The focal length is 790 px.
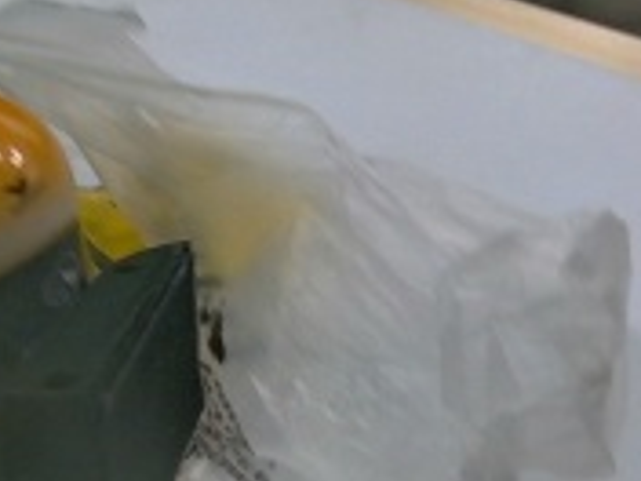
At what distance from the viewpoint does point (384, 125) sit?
0.39m

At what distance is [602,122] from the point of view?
0.37 meters

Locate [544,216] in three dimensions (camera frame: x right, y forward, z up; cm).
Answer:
(9.3, 32.3, 1.0)

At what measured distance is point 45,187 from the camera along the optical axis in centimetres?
17.5

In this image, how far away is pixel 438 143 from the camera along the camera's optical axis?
1.226ft

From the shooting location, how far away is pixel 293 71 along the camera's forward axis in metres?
0.44

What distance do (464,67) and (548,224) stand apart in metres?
0.14

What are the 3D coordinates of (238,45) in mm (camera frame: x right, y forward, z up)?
(-47, 471, 115)

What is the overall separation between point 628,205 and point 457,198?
0.07 m

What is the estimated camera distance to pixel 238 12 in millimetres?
502

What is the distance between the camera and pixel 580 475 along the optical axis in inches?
9.18

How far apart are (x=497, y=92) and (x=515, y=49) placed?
1.76 inches

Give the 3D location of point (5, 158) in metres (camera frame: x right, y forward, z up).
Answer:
(-0.065, 0.167, 0.017)

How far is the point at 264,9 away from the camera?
1.642 feet

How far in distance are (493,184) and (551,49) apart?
12.2cm

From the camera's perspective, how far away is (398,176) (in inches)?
13.96
